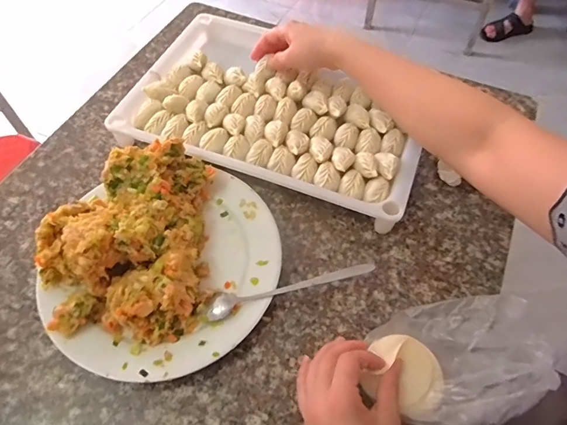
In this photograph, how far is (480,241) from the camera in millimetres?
479

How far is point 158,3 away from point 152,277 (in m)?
2.176

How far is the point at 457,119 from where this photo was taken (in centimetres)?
40.0

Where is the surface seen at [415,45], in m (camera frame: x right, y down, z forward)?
(0.599, -0.755, 1.867)

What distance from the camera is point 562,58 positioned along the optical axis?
1.783 metres

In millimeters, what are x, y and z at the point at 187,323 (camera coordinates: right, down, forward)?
(-96, 111, 410)

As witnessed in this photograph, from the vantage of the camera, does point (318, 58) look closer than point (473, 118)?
No

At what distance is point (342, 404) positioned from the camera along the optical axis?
12.26 inches

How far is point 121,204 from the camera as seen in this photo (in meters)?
0.427

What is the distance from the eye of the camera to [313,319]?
43.0cm

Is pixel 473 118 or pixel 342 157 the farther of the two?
pixel 342 157

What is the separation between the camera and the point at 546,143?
0.345 metres

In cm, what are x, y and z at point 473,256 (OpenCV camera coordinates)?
(21.6, 5.0, 46.8)

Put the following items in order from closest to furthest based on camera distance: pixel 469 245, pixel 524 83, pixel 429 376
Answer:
1. pixel 429 376
2. pixel 469 245
3. pixel 524 83

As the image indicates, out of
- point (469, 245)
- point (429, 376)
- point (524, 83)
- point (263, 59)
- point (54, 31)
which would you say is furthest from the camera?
point (54, 31)

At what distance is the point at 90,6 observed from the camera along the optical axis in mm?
2229

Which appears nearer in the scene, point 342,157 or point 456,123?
point 456,123

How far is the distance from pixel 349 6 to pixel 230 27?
1516 mm

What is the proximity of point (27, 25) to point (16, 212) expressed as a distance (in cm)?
228.3

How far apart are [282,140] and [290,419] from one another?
30.6 cm

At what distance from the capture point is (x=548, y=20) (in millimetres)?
1889

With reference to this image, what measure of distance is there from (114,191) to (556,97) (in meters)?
1.878

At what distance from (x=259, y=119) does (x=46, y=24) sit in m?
2.314
